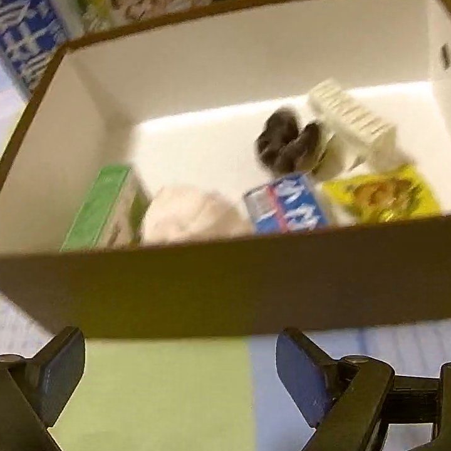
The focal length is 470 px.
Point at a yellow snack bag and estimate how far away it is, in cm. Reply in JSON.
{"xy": [381, 192], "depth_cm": 32.3}
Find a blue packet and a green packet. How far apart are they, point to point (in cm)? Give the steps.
Blue packet: pixel (283, 207), depth: about 32.4 cm
Green packet: pixel (98, 207), depth: about 34.5 cm
Gap in the image plane: about 13.3 cm
Depth gap = 34.5 - 32.4 = 2.1 cm
Total distance = sqrt(gap in the image plane^2 + depth gap^2) = sqrt(13.3^2 + 2.1^2) = 13.5 cm
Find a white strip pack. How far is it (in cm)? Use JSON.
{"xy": [354, 114], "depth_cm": 34.2}
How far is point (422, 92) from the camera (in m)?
0.39
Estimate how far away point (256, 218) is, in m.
0.33
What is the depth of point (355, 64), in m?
0.39
